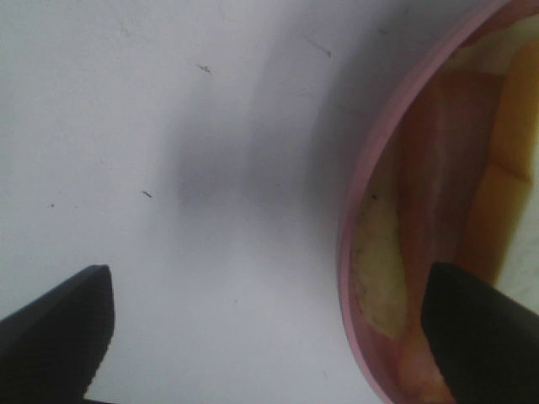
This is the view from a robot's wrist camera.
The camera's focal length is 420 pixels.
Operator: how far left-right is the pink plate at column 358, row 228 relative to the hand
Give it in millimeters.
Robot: My estimate is 35 mm right.
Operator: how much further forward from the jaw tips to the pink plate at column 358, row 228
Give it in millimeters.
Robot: The pink plate at column 358, row 228: 45 mm.
